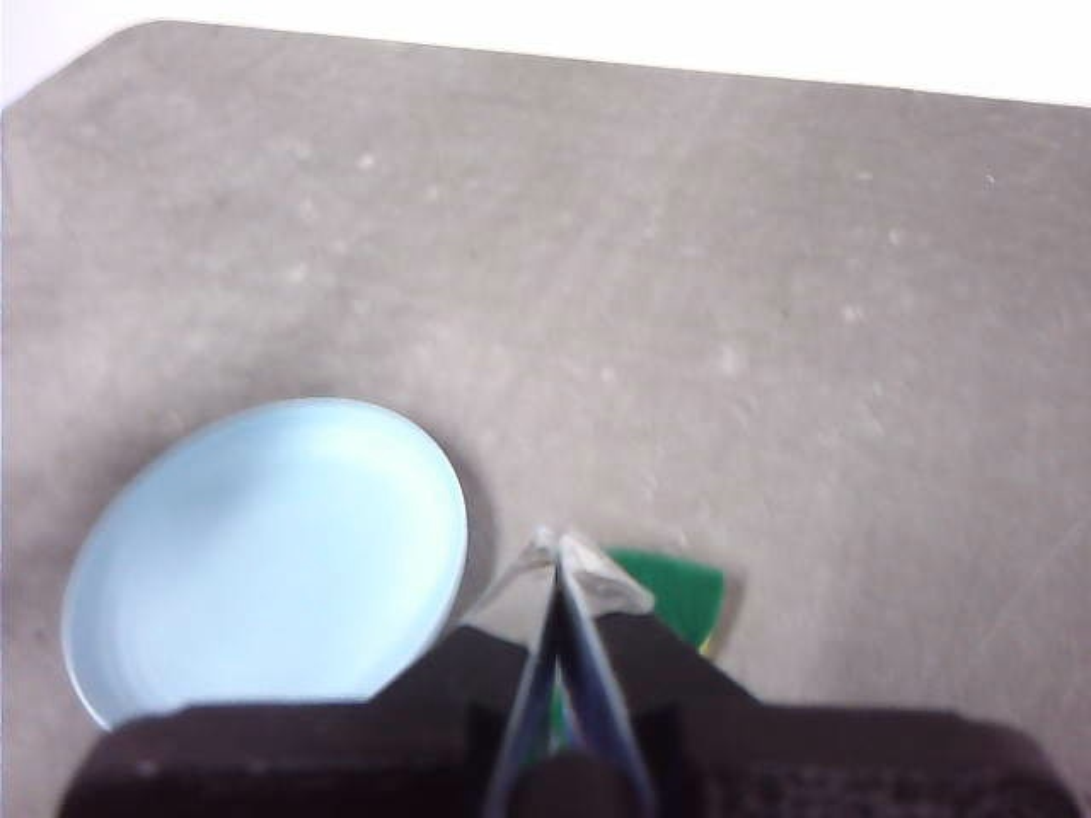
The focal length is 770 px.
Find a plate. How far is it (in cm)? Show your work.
Position in the image: (266, 554)
Opposite edges: (69, 579), (467, 534)
Size in the image = √((467 − 69)² + (579 − 534)²) = 401 px
True size ≈ 19.7 cm
Depth = focal length × true size ÷ size in the image = 770 × 19.7 ÷ 401 = 37.8 cm
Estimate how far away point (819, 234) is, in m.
0.532
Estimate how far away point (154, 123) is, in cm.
71.4
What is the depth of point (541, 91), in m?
0.689
